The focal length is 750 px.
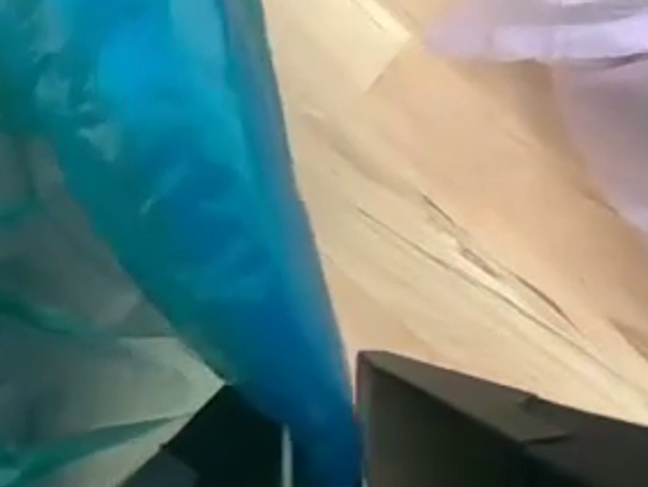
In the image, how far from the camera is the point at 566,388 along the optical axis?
1.022 feet

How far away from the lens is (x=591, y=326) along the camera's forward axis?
1.010ft

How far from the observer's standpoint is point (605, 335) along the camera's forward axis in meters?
0.308

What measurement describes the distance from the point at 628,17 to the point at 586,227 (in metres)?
0.099

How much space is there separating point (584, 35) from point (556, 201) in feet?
0.297

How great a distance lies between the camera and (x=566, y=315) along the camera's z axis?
0.308 m

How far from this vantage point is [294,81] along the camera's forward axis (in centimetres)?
29.5

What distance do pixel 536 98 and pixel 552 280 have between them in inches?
2.81

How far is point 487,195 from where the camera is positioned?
301mm

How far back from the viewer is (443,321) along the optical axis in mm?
309

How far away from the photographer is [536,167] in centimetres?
29.9

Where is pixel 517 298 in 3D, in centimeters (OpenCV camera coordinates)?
(7.6, 2.2, 30.7)

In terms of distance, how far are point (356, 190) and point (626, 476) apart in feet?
0.813

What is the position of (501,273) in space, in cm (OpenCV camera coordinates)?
(6.9, 1.2, 30.6)

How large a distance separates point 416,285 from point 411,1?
110 millimetres

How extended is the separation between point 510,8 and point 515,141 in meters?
0.074

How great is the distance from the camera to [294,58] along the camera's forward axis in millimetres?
293

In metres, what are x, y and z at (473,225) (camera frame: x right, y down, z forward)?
(0.058, -0.007, 0.303)
